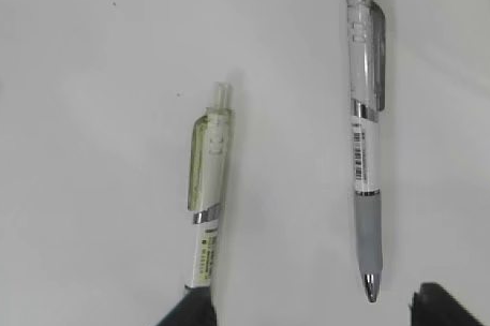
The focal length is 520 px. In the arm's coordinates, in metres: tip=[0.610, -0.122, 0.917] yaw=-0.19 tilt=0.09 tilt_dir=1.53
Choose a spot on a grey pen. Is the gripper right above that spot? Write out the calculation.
Grey pen: pixel (362, 157)
Going straight down, the gripper lands at: (308, 154)
Gap right in the picture ≈ 0.023 m
Gap up in the picture ≈ 0.001 m
Picture right, in the arm's axes = (cos(yaw), sin(yaw)) = (cos(-0.19), sin(-0.19)) = (0.982, -0.189)
Picture up, in the arm's axes = (-sin(yaw), cos(yaw)) = (0.189, 0.982)
Move = gap right × picture right + gap up × picture up = 0.023 × (0.982, -0.189) + 0.001 × (0.189, 0.982) = (0.023, -0.003) m
Target = tip + move = (0.610, -0.122) + (0.023, -0.003) = (0.633, -0.125) m
Length of the move = √(0.023² + (-0.003)²) = 0.023 m
Lined up (within 0.02 m)? 0.023 ≥ 0.02, so no
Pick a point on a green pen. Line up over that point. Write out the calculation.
Green pen: pixel (208, 183)
Going straight down, the gripper lands at: (308, 154)
Gap right in the picture ≈ -0.045 m
Gap up in the picture ≈ -0.011 m
Picture right, in the arm's axes = (cos(yaw), sin(yaw)) = (cos(-0.19), sin(-0.19)) = (0.982, -0.189)
Picture up, in the arm's axes = (-sin(yaw), cos(yaw)) = (0.189, 0.982)
Move = gap right × picture right + gap up × picture up = -0.045 × (0.982, -0.189) + (-0.011) × (0.189, 0.982) = (-0.046, -0.002) m
Target = tip + move = (0.610, -0.122) + (-0.046, -0.002) = (0.564, -0.124) m
Length of the move = √((-0.046)² + (-0.002)²) = 0.046 m
Lined up already (within 0.02 m)? 0.046 ≥ 0.02, so no
